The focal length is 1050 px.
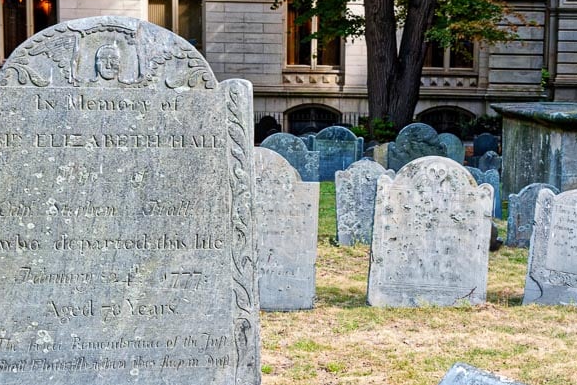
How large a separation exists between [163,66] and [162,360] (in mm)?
1583

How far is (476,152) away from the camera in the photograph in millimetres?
21630

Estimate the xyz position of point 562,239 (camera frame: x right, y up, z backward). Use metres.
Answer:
(2.49, -0.43, -9.37)

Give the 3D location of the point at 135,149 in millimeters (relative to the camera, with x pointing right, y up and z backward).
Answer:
(-813, 229, -5649)

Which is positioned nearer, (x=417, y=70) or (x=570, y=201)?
(x=570, y=201)

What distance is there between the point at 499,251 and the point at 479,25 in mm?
10462

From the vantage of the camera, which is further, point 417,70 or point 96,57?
point 417,70

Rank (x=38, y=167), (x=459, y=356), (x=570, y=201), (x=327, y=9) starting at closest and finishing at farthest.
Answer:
(x=38, y=167), (x=459, y=356), (x=570, y=201), (x=327, y=9)

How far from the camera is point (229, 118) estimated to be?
567 centimetres

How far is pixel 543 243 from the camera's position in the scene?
9.39m

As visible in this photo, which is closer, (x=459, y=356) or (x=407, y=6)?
(x=459, y=356)

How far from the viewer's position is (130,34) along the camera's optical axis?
5.63 metres

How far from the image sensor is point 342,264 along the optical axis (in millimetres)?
11499

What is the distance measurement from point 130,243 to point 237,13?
25414mm

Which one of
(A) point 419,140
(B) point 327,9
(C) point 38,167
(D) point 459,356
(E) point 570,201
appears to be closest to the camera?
(C) point 38,167

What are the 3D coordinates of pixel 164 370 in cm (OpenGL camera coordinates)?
(-67, -97, -572)

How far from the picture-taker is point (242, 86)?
5.67 metres

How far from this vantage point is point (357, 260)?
1172 centimetres

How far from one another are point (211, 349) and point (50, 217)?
111cm

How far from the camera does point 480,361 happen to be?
25.1 ft

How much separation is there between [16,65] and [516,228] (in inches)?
315

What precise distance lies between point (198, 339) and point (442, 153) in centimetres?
1279

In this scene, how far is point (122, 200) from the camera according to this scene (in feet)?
18.5
